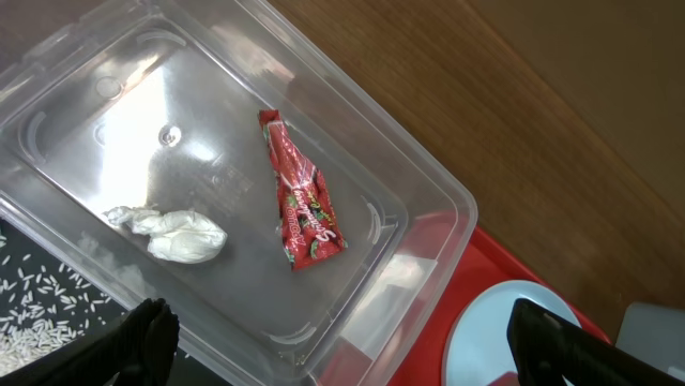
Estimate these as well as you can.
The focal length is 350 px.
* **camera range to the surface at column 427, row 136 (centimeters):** 37.2
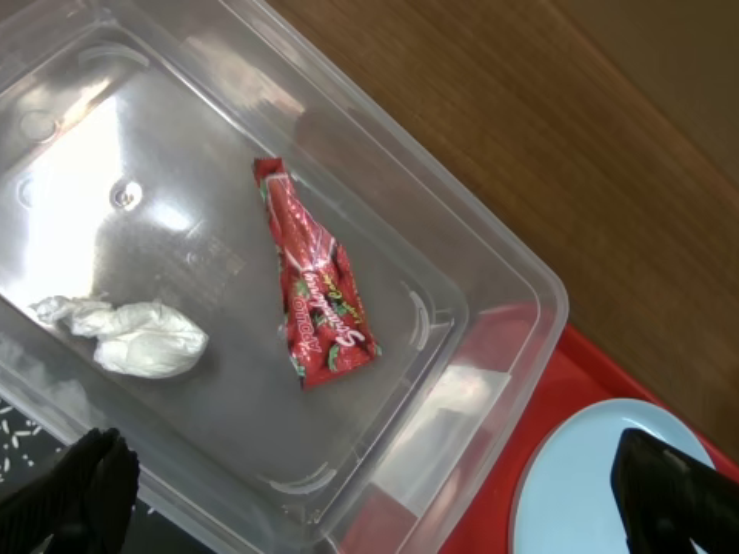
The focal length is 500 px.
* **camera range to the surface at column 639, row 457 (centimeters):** 8.5
